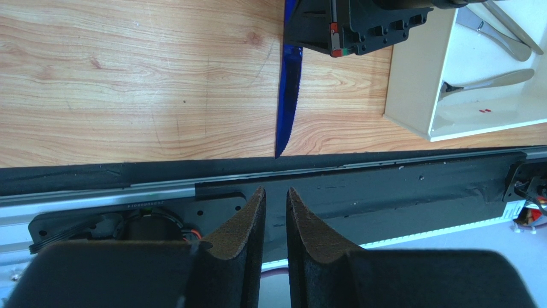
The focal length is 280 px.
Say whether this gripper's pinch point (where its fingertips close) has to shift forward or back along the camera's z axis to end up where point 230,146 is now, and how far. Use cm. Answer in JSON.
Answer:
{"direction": "forward", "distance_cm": 13.5}

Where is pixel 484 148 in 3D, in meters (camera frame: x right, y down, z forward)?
(0.306, -0.012, 0.405)

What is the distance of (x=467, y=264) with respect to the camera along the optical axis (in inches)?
1.25

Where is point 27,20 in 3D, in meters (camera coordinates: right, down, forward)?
(-0.181, -0.099, 0.200)

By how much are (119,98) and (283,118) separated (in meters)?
0.151

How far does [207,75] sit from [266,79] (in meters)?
0.055

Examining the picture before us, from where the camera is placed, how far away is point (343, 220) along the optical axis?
366 millimetres

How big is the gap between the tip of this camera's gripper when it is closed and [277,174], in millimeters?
171

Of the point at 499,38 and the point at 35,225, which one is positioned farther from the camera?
the point at 499,38

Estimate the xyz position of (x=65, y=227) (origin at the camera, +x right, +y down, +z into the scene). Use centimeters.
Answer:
(-20.1, 6.7, 26.0)

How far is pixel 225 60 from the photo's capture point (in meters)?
0.249

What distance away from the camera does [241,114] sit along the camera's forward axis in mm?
274

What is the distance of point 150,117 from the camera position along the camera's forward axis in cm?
25.1

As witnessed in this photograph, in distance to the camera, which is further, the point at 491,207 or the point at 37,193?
the point at 491,207

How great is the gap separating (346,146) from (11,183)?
330mm

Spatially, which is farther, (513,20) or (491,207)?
(491,207)

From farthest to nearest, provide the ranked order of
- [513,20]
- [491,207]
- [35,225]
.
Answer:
1. [491,207]
2. [513,20]
3. [35,225]

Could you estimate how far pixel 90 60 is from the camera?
22.1 cm

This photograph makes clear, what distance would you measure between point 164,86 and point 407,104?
0.778ft

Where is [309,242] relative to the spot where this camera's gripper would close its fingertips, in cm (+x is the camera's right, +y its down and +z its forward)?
(0.9, 0.4, -7.4)

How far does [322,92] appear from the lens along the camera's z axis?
28.8 cm

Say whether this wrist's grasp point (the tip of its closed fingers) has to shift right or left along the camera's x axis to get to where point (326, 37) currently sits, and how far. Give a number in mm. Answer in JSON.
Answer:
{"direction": "right", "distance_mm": 35}

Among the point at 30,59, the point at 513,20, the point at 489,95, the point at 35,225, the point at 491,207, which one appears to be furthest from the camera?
the point at 491,207

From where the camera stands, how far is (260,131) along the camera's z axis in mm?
287

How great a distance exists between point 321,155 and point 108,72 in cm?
22.5

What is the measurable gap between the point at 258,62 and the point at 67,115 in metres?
0.170

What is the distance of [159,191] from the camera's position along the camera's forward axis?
28.2cm
